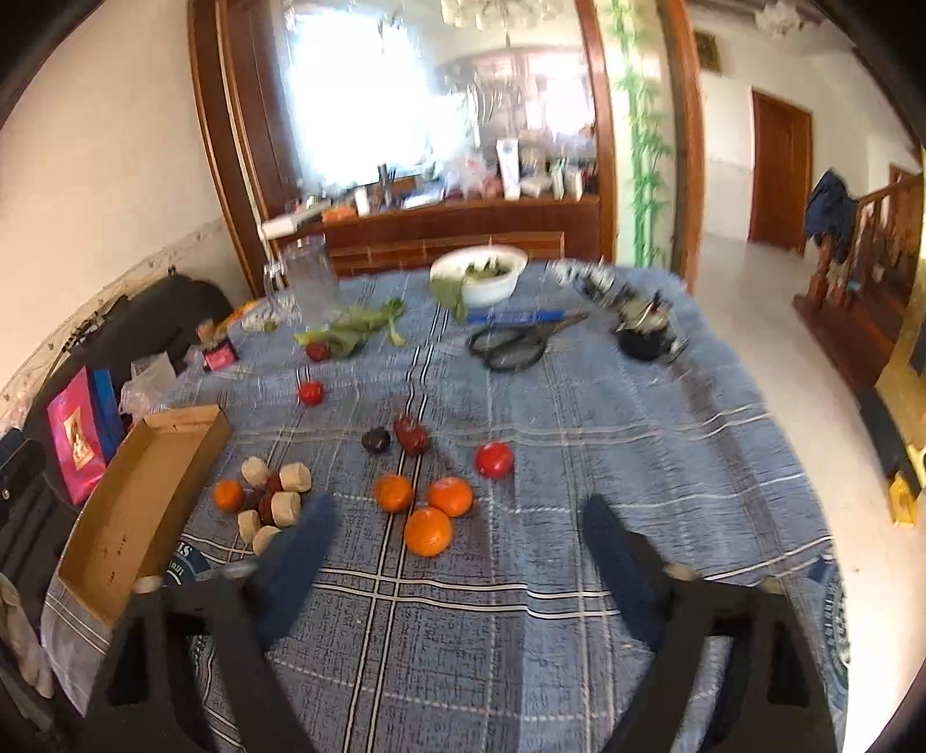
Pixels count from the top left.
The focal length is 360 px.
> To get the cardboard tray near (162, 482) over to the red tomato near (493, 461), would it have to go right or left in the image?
right
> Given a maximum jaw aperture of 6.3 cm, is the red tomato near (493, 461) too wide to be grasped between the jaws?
no
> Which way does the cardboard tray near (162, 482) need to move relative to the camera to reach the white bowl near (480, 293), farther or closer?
farther
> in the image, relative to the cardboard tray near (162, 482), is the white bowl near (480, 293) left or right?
right
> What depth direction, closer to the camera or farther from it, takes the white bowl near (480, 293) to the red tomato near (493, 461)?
closer
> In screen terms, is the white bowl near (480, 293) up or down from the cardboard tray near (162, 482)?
up
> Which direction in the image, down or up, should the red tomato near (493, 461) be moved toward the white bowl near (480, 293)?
up
